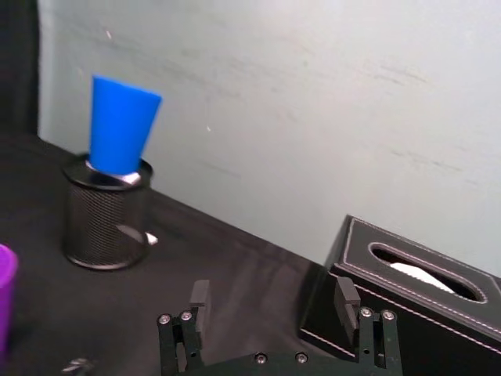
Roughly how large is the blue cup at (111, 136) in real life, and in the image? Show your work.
Actual size: about 8.4 cm
Endpoints: (101, 171), (128, 85)
Size in the image = sqrt((128 - 101)^2 + (171 - 85)^2) = 90 px
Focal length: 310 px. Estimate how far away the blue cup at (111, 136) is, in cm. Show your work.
Depth = focal length * actual size / size in the image = 310 * 8.4 / 90 = 28.9 cm
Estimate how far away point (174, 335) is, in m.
0.134
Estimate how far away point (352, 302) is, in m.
0.147
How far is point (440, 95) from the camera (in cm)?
57.3
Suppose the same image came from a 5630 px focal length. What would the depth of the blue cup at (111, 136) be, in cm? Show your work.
Depth = focal length * actual size / size in the image = 5630 * 8.4 / 90 = 525.5 cm
